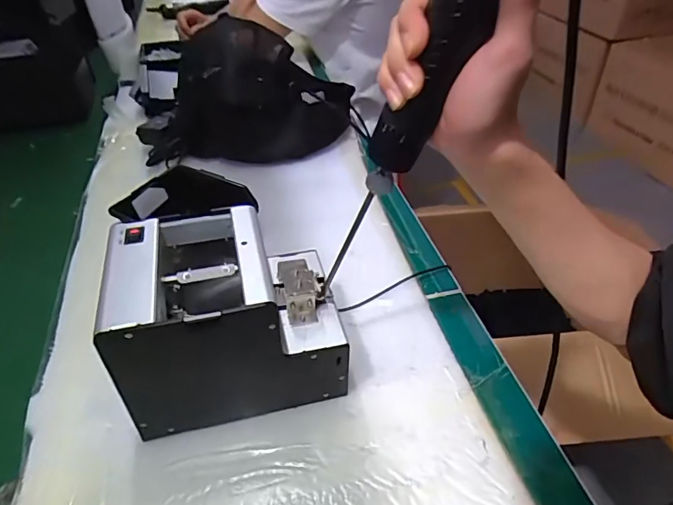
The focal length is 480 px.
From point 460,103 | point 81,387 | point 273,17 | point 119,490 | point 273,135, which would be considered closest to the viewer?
point 460,103

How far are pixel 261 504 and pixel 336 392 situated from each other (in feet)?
0.361

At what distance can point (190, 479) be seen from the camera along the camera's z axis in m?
0.382

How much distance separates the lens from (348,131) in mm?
780

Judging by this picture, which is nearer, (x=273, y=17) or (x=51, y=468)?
(x=51, y=468)

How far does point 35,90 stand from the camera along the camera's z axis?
0.923 meters

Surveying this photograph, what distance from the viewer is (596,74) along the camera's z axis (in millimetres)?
2036

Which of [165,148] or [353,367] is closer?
[353,367]

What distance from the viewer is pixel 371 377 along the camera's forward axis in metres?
0.454

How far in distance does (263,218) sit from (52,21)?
74.9 centimetres

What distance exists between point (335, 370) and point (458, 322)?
0.567ft

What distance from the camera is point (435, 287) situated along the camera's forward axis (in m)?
0.554

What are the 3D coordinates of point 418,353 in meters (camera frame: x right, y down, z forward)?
(0.081, 0.099, 0.471)

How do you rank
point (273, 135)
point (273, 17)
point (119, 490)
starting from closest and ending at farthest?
point (119, 490)
point (273, 135)
point (273, 17)

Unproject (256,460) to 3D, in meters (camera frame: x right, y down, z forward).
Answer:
(-0.066, 0.171, 0.393)

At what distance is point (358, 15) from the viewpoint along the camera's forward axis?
1005 mm

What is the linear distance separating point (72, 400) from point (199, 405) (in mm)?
129

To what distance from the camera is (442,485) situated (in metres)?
0.377

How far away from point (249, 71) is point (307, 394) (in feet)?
1.574

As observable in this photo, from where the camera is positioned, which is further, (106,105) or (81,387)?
(106,105)

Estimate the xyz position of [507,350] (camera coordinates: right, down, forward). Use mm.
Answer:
(315, 180, 882)

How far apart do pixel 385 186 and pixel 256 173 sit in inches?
16.07

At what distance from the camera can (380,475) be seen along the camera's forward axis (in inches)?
15.07
